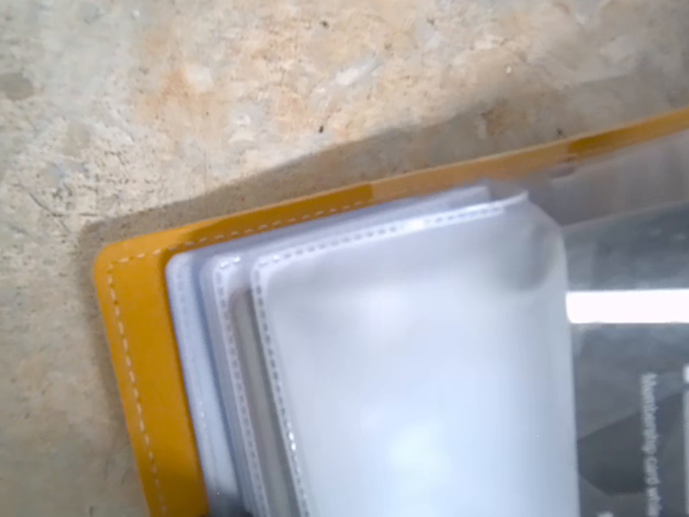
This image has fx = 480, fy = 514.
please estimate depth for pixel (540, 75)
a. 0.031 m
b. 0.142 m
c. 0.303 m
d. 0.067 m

b.

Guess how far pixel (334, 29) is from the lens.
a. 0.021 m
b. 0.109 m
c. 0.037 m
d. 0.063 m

b.

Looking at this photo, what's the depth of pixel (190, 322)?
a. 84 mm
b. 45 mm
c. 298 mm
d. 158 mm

a.

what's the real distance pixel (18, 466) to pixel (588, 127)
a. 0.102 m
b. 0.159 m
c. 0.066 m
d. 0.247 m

b.

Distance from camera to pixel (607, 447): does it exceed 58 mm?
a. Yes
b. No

a.

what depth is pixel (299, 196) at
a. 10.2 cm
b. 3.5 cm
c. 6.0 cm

a.

